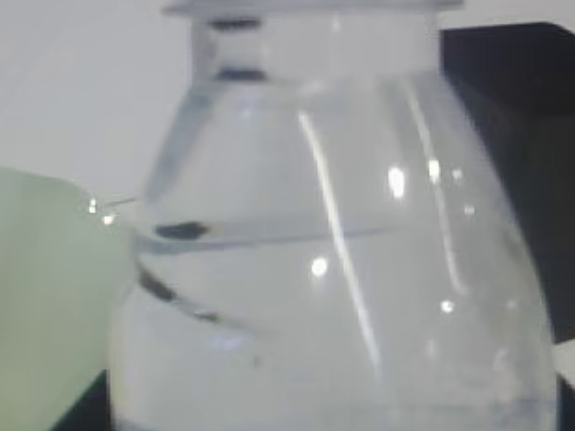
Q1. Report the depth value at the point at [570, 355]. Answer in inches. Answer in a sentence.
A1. In camera coordinates, the point at [570, 355] has a depth of 13.5 in.

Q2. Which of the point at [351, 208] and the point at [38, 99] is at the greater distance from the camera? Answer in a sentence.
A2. Comparing the point at [38, 99] and the point at [351, 208], the more distant object is the point at [38, 99].

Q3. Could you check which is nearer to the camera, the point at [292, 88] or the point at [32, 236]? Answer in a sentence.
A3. Weighing the point at [292, 88] against the point at [32, 236] for camera distance, the nearer is the point at [292, 88].

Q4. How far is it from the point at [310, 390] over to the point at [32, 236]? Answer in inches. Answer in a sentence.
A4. Between the point at [310, 390] and the point at [32, 236], the distance is 8.8 in.

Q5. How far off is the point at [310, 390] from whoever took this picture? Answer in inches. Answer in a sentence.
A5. In this image, the depth of the point at [310, 390] is roughly 3.6 in.

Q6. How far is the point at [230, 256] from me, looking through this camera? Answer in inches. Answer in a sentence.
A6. The camera's distance to the point at [230, 256] comes out to 3.7 in.

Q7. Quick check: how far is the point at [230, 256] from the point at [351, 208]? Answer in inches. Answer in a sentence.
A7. The distance separating the point at [230, 256] and the point at [351, 208] is roughly 0.5 in.

